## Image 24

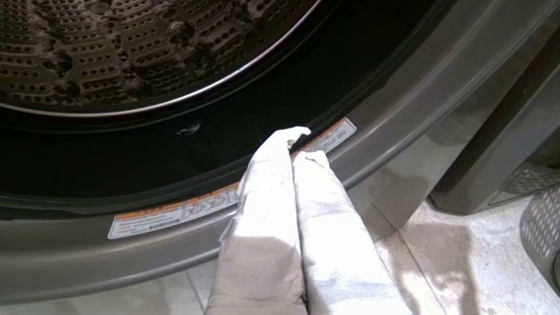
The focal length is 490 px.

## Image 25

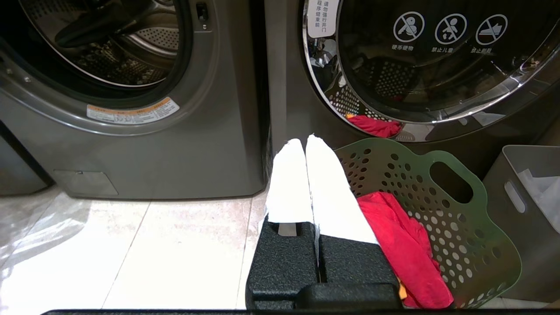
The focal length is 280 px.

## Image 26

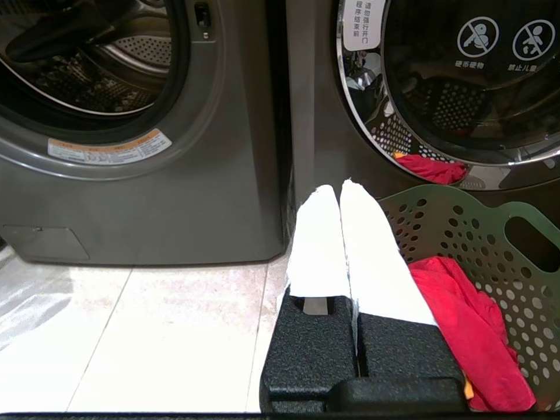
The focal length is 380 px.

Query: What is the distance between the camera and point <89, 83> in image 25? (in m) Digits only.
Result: 0.714
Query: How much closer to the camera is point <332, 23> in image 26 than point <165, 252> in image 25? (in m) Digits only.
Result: 0.276
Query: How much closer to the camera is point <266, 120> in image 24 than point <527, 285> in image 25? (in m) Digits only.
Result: 0.231
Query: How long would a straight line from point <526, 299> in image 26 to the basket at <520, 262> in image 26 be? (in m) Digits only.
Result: 0.064
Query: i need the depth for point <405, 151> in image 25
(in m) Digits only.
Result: 0.655
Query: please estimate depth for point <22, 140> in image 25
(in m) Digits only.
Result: 0.737
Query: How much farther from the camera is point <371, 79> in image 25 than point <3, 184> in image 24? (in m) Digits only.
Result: 0.279
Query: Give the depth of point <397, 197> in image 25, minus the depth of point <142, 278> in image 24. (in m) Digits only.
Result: 0.303
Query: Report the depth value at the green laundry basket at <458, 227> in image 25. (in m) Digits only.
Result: 0.582
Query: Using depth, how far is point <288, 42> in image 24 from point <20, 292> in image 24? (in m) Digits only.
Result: 0.306
